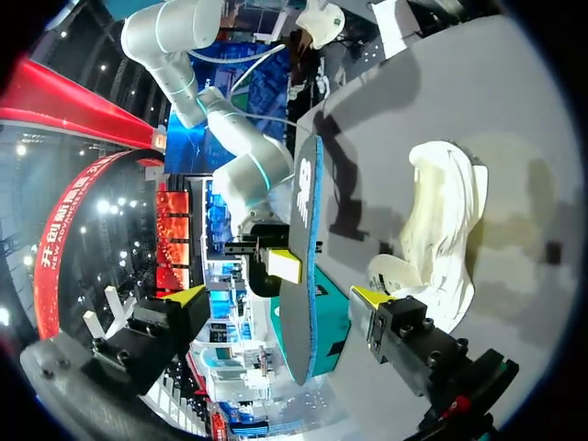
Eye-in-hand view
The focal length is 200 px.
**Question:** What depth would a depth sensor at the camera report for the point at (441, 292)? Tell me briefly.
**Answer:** 0.5ft.

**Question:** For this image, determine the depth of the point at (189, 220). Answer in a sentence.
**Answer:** The camera is 20.3ft from the point at (189, 220).

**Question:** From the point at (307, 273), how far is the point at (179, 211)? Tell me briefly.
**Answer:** Just about 23.0ft.

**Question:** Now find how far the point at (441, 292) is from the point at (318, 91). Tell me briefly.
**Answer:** Best guess: 9.1ft.

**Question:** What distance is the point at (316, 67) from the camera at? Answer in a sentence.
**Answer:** I'd estimate 7.3ft.

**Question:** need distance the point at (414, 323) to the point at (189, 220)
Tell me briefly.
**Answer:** Roughly 23.1ft in a straight line.

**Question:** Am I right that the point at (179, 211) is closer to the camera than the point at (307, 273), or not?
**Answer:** no

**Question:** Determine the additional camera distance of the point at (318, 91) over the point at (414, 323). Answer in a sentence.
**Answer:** I'd say 7.1ft.

